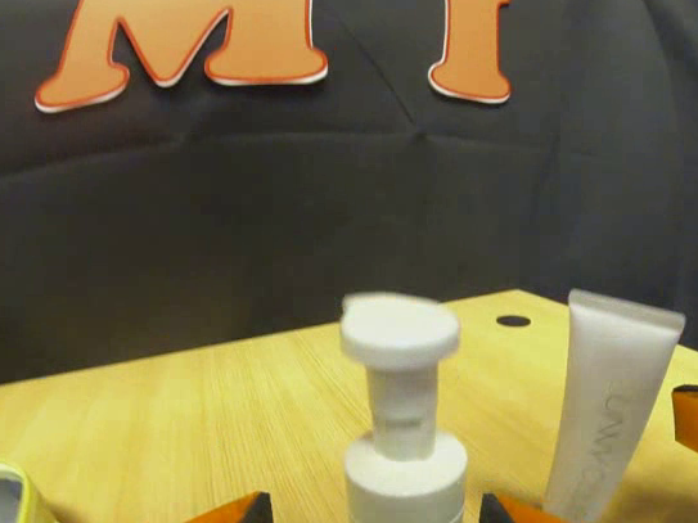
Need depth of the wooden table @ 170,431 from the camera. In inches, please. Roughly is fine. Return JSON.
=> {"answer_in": 14}
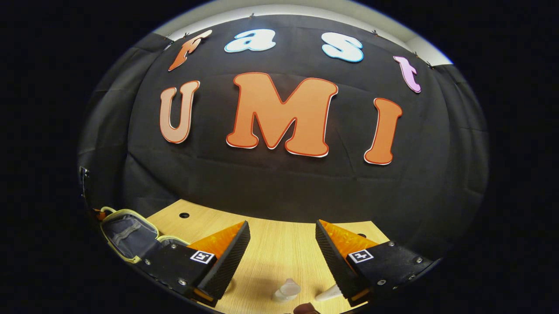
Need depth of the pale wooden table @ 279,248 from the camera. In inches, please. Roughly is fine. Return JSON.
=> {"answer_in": 17}
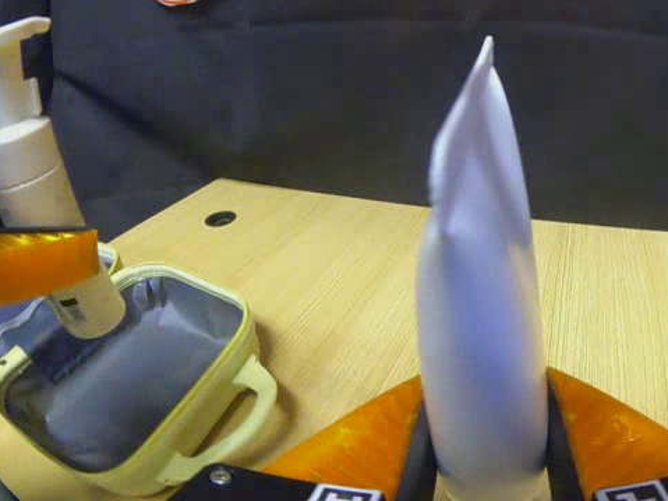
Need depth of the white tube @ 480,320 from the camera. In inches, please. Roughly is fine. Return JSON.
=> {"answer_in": 4}
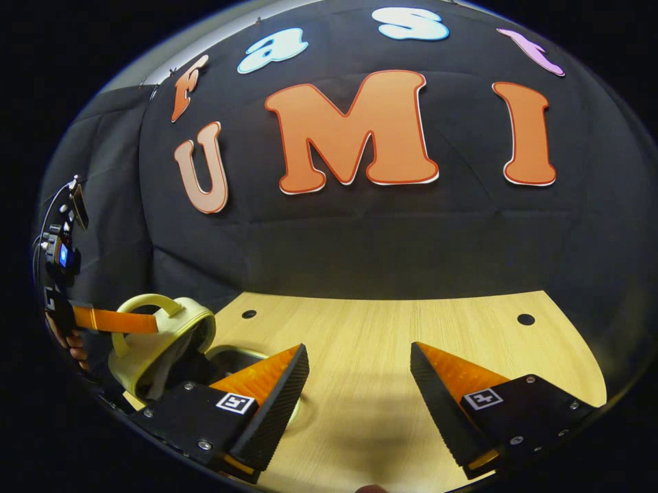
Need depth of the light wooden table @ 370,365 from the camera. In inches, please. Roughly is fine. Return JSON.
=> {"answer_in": 16}
